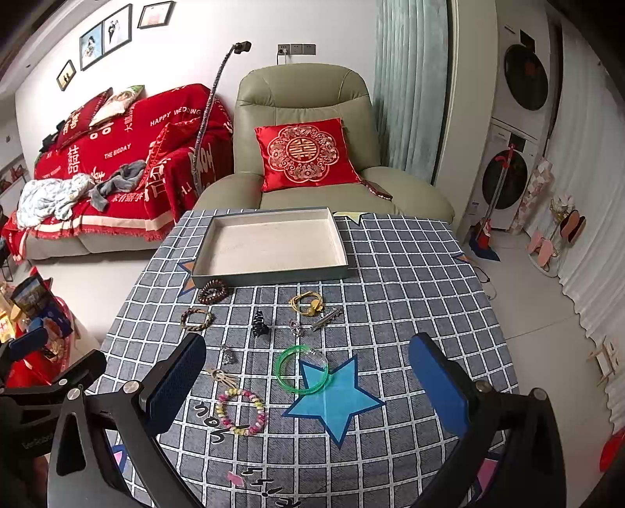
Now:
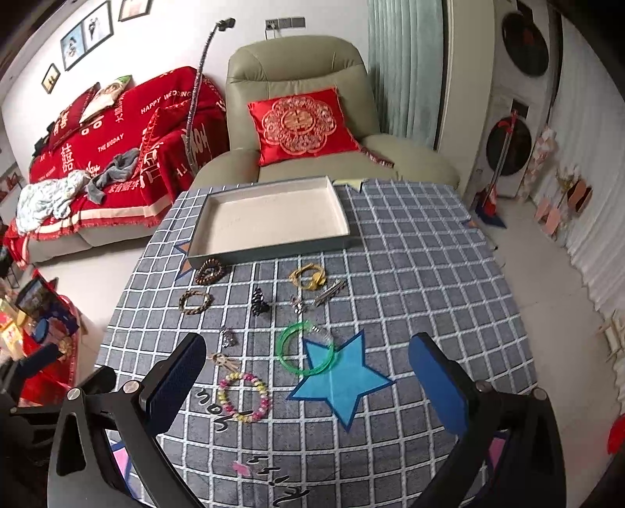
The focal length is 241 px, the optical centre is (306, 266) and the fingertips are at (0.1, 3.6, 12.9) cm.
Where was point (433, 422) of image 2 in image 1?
[420, 440]
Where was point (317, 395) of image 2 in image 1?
[311, 413]
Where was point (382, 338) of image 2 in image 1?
[374, 363]
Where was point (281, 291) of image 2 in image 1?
[280, 315]
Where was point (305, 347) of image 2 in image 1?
[301, 368]
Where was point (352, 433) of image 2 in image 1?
[343, 449]
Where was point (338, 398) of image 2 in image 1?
[331, 416]
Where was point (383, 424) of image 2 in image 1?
[373, 442]
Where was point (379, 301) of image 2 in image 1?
[372, 328]
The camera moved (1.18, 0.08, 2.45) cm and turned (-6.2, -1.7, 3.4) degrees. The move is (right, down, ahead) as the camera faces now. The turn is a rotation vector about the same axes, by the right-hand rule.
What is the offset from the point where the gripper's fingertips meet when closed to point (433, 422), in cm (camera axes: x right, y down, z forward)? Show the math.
In image 1: (420, 440)
Lens distortion: too large to triangulate
Depth by eye ≈ 22.4 cm
Right of the camera ≈ 16.0 cm
Down from the camera ≈ 19.5 cm
From the fingertips = (right, down, depth) - fingertips = (16.0, 19.5, 22.4) - (0.1, 3.6, 12.9) = (15.9, 15.9, 9.5) cm
Between the fingers? no
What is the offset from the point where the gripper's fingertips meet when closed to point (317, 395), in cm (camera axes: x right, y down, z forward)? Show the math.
In image 1: (311, 413)
Lens distortion: too large to triangulate
Depth by eye ≈ 26.8 cm
Right of the camera ≈ 1.4 cm
Down from the camera ≈ 16.0 cm
From the fingertips = (right, down, depth) - fingertips = (1.4, 16.0, 26.8) - (0.1, 3.6, 12.9) = (1.3, 12.4, 13.9) cm
Between the fingers? no
